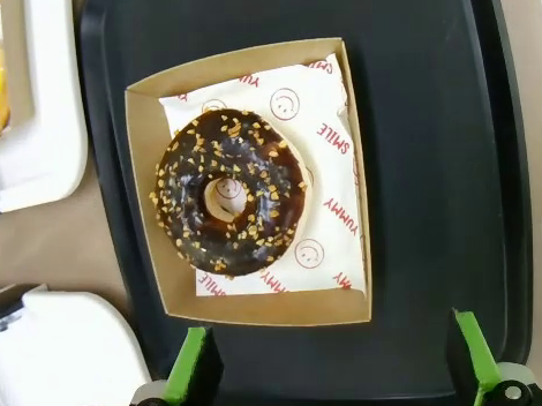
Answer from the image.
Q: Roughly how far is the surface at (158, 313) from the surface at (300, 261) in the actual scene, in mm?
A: About 125 millimetres.
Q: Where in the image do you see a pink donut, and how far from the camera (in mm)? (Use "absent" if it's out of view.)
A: absent
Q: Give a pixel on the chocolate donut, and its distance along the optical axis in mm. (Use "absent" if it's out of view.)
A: (230, 193), 244 millimetres
